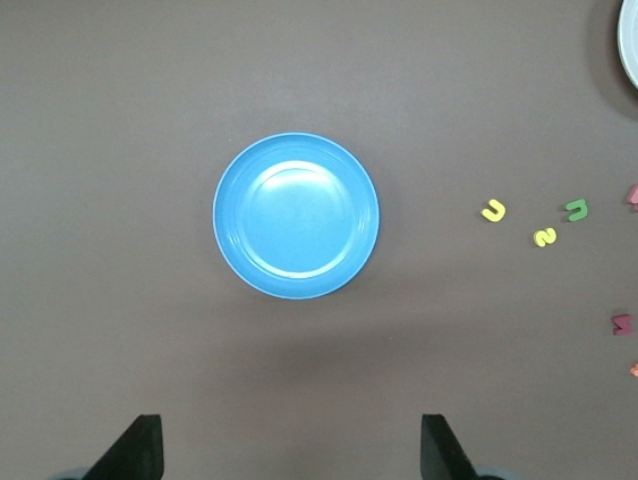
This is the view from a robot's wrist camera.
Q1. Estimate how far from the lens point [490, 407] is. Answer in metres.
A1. Looks like 0.568 metres.

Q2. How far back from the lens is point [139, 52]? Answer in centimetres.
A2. Approximately 52.7 centimetres.

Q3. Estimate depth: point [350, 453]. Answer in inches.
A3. It's roughly 22.8 inches from the lens.

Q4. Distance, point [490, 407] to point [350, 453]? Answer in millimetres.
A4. That's roughly 195 millimetres.

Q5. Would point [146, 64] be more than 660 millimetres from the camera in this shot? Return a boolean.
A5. false

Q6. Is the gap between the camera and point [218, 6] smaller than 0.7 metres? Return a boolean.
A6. true

